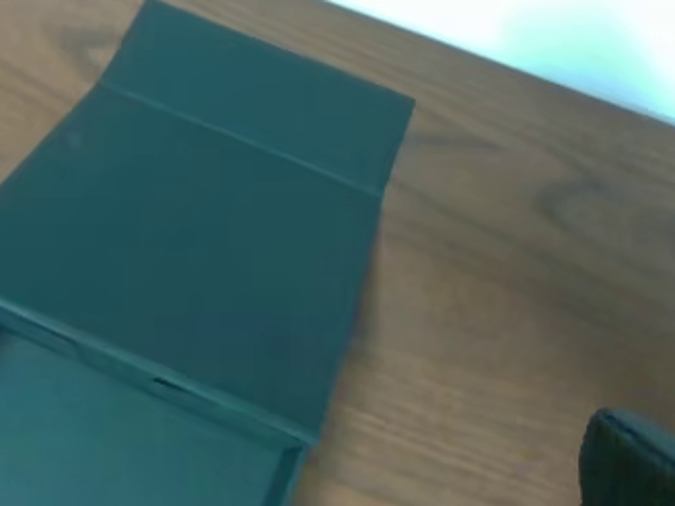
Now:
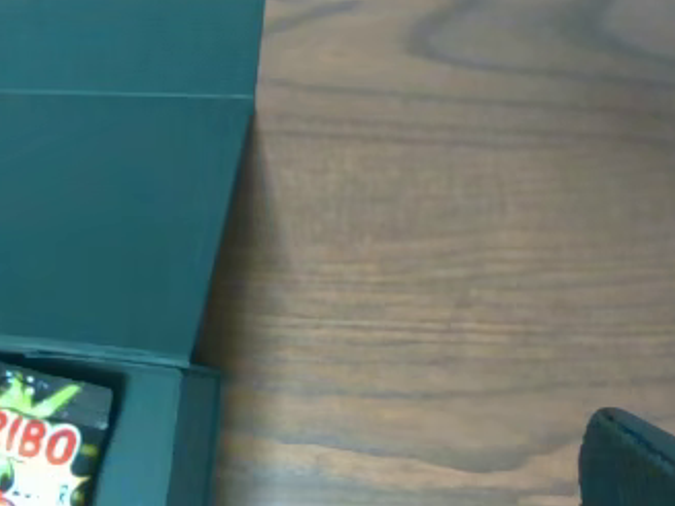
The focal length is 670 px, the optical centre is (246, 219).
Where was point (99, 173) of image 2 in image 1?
[238, 219]
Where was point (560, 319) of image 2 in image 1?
hidden
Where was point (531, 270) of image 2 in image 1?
hidden
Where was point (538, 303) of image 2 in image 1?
hidden
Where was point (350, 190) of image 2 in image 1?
[454, 314]
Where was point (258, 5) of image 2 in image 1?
[406, 112]
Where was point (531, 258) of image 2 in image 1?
hidden
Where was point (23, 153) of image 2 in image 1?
[162, 170]
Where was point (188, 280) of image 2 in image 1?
[321, 358]
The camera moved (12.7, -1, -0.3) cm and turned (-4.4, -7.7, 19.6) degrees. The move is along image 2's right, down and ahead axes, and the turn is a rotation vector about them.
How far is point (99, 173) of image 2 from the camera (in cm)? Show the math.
In image 1: (238, 219)
Lens distortion: small
Corrected for the turn = (238, 219) rotated by (4.4, 7.7, -19.6) degrees = (319, 156)
Parallax in x = 319 - 99 = 220 px
Pixels from centre = 319 - 246 = 73 px
Depth = (focal length * move right - pixels from centre * move ahead) / parallax = (670 * 12.7 - 73 * (-0.3)) / 220 = (8509 - (-21.9)) / 220 = 8530.9 / 220 = 38.8 cm
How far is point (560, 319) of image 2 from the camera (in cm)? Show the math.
In image 1: hidden, so can't triangulate
Estimated depth ≈ 35.5 cm
